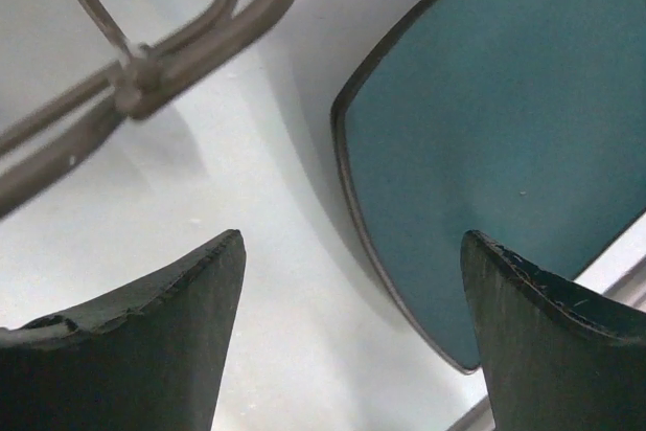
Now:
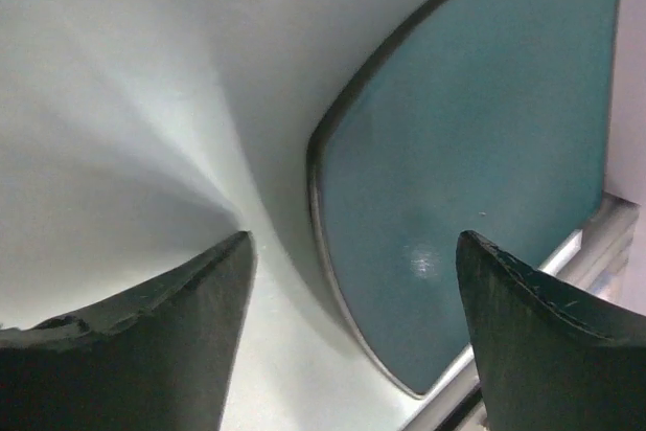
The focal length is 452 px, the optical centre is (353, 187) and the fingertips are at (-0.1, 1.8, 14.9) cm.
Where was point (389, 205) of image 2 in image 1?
[422, 185]
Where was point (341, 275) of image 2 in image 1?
[383, 258]
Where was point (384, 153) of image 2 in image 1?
[410, 134]
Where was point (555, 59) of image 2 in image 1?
[588, 41]
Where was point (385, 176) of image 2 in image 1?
[413, 156]
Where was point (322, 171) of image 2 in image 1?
[346, 145]
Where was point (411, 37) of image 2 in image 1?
[424, 22]
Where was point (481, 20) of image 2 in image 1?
[497, 4]
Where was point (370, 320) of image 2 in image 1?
[420, 302]
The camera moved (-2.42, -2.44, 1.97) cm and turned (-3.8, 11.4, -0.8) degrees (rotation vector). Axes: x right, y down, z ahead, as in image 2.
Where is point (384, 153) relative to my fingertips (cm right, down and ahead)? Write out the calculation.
In image 1: (410, 134)
Lens distortion: small
Without the rotation = (410, 134) rotated by (3.8, -11.4, 0.8) degrees = (321, 104)
Shift in x = 321 - 384 = -63 px
Pixels from centre = 321 - 353 = -32 px
Depth = (focal length * move right - pixels from centre * move ahead) / shift = (452 * (-2.42) - (-32) * 1.97) / (-63) = (-1093.84 - (-63.04)) / (-63) = -1030.8 / (-63) = 16.4 cm
Right of the camera = (x - centre x) * depth / focal length = (384 - 353) * 16.4 / 452 = 1.1 cm
Down from the camera = (y - centre y) * depth / focal length = (153 - 187) * 16.4 / 452 = -1.2 cm
From the fingertips = (right, down, depth) - fingertips = (1.1, -1.2, 16.4) - (-0.1, 1.8, 14.9) = (1.2, -3.0, 1.5) cm
Between the fingers? no
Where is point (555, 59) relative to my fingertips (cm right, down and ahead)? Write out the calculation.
In image 1: (588, 41)
Lens distortion: small
Without the rotation = (588, 41) rotated by (3.8, -11.4, 0.8) degrees = (489, 23)
Shift in x = 489 - 555 = -66 px
Pixels from centre = 489 - 353 = 136 px
Depth = (focal length * move right - pixels from centre * move ahead) / shift = (452 * (-2.42) - 136 * 1.97) / (-66) = (-1093.84 - 267.92) / (-66) = -1361.76 / (-66) = 20.6 cm
Right of the camera = (x - centre x) * depth / focal length = (555 - 353) * 20.6 / 452 = 9.2 cm
Down from the camera = (y - centre y) * depth / focal length = (59 - 187) * 20.6 / 452 = -5.8 cm
From the fingertips = (right, down, depth) - fingertips = (9.2, -5.8, 20.6) - (-0.1, 1.8, 14.9) = (9.3, -7.6, 5.7) cm
Between the fingers? no
